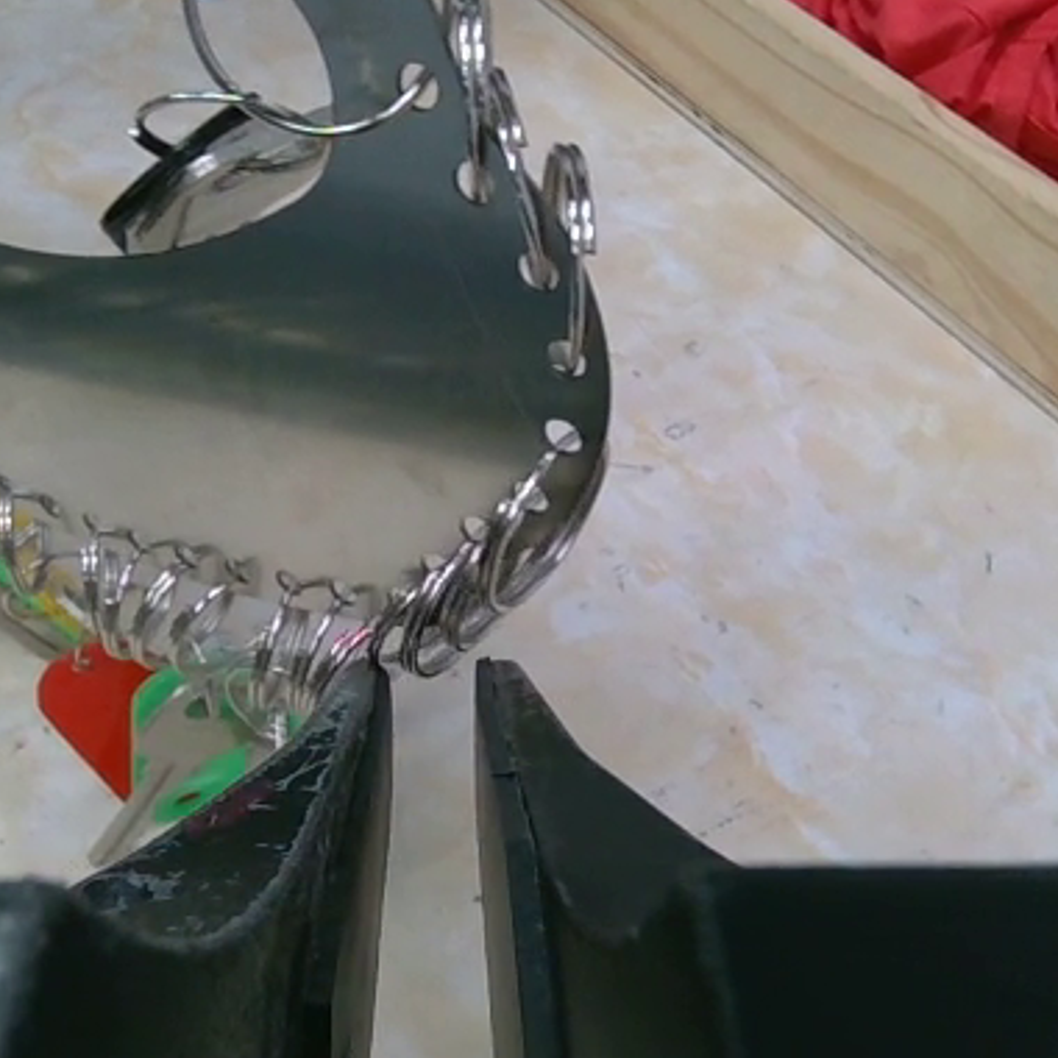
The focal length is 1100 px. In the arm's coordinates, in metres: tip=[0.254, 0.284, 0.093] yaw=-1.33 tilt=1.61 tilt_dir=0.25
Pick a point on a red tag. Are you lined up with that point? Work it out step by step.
Red tag: pixel (87, 691)
Where the gripper would land, going straight down: (378, 925)
Gap right in the image: about -0.058 m
Gap up in the image: about 0.025 m
Image right, in the arm's axes = (cos(yaw), sin(yaw)) = (cos(-1.33), sin(-1.33)) = (0.238, -0.971)
Image up, in the arm's axes = (-sin(yaw), cos(yaw)) = (0.971, 0.238)
Move = gap right * image right + gap up * image up = -0.058 * (0.238, -0.971) + 0.025 * (0.971, 0.238) = (0.010, 0.062) m
New position = tip + move = (0.254, 0.284) + (0.010, 0.062) = (0.264, 0.346) m
Distance to move = sqrt(0.010^2 + 0.062^2) = 0.063 m
Lined up (within 0.02 m)? 0.063 >= 0.02, so no
